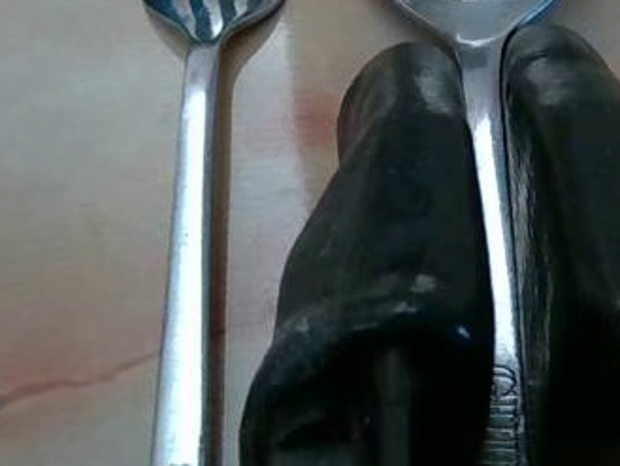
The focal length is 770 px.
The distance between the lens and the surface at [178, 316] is 0.087 m.
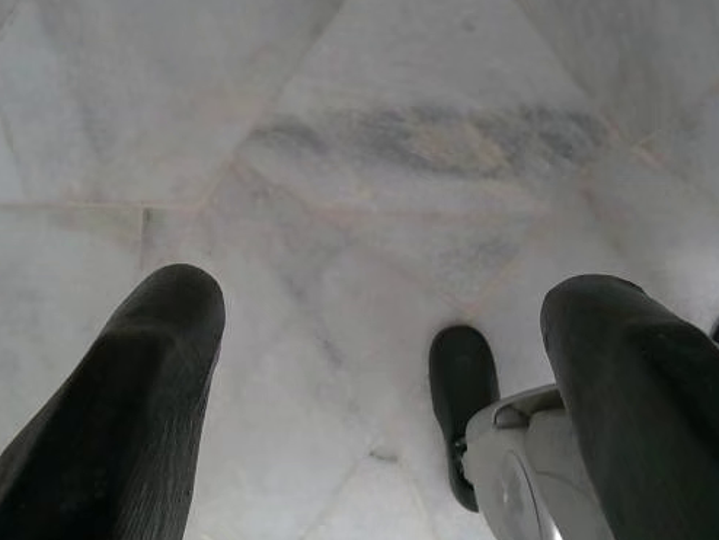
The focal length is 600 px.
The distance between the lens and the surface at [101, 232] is 0.670 m.
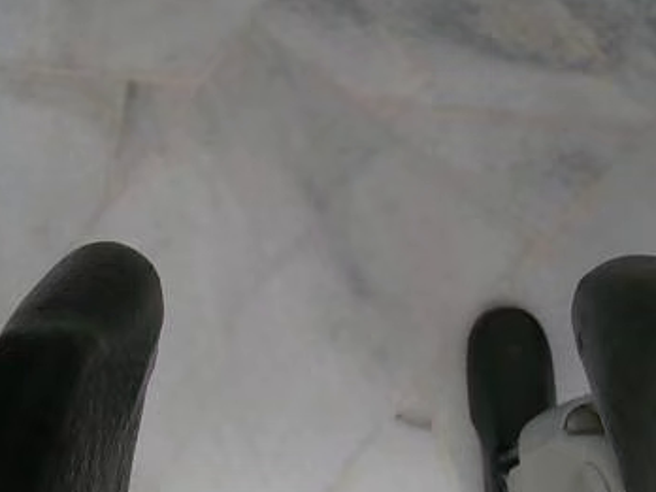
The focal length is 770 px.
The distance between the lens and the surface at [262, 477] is 0.651 m.
